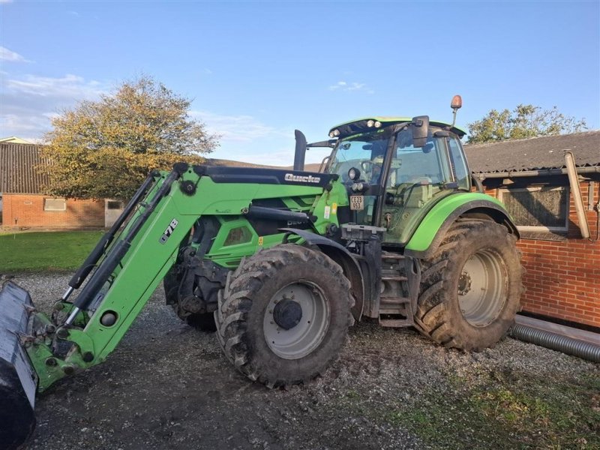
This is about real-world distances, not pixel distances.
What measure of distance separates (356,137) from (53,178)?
62.6 ft

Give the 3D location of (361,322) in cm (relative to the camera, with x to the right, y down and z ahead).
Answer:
(86, 138, 617)

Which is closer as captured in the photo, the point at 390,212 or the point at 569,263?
the point at 390,212

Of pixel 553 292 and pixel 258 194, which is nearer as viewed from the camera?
pixel 258 194

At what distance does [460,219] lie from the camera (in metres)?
5.38

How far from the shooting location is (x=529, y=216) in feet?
24.9

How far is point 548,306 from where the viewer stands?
7230 millimetres

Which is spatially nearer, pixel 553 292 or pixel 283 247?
pixel 283 247

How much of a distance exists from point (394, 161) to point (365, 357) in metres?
2.31

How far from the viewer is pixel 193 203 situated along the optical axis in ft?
13.4

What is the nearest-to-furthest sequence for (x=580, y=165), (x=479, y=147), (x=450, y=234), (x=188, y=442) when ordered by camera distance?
(x=188, y=442) < (x=450, y=234) < (x=580, y=165) < (x=479, y=147)

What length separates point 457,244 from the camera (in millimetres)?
4957

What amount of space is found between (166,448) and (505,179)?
22.7ft

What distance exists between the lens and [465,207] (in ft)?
16.9

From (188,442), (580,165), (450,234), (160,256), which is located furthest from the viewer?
(580,165)

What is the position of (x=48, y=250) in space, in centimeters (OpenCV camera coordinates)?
(-823, 82, 1427)

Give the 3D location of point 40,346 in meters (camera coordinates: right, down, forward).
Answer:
(-1.95, 0.92, 3.28)

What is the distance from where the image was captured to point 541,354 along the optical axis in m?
5.31

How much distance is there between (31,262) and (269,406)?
10.5 meters

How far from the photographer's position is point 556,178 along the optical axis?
702 cm

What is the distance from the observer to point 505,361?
16.3ft

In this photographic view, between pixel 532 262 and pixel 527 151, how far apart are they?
7.57 ft

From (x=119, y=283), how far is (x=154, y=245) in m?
0.42
